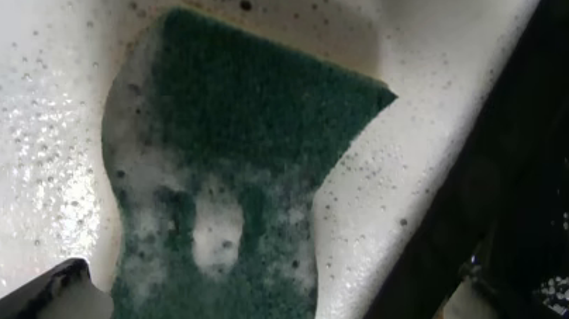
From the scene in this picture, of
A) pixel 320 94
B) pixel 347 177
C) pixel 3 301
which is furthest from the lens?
pixel 347 177

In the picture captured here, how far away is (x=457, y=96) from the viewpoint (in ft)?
0.503

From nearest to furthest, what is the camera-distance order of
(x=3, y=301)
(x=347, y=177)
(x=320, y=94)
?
(x=3, y=301) → (x=320, y=94) → (x=347, y=177)

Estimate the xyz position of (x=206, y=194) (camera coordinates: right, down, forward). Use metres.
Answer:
(-0.022, 0.010, 0.130)

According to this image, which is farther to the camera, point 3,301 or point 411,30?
point 411,30

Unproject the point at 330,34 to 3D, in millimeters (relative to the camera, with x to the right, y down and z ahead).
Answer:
(14, -39, 140)

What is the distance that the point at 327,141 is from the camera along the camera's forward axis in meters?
0.131

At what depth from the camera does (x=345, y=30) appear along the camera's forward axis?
0.462 feet

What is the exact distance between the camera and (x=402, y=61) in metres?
0.146

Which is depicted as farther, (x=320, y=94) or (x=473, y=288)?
(x=320, y=94)

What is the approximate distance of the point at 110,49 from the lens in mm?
133

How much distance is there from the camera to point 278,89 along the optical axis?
123 mm

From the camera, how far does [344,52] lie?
143 millimetres

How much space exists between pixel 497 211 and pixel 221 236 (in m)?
0.106

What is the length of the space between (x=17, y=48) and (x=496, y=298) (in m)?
0.137

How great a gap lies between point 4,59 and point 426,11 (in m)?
0.129

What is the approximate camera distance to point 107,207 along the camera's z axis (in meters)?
0.149

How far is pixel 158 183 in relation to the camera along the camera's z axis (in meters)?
0.128

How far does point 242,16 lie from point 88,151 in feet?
0.210

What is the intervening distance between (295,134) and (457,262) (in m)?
0.090

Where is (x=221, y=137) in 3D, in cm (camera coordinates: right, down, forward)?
(-1.7, -0.6, 12.5)
